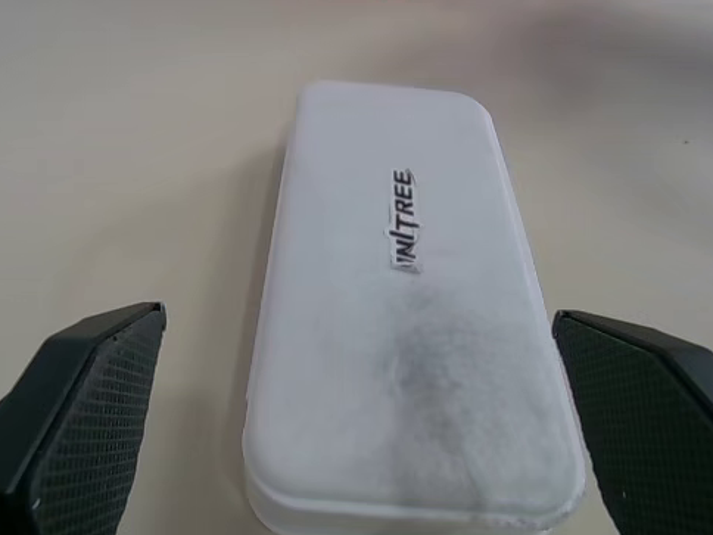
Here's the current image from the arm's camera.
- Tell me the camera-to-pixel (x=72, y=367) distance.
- 0.068m.
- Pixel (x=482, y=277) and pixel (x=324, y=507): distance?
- 0.067m.
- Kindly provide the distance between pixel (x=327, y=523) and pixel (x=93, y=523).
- 0.051m.
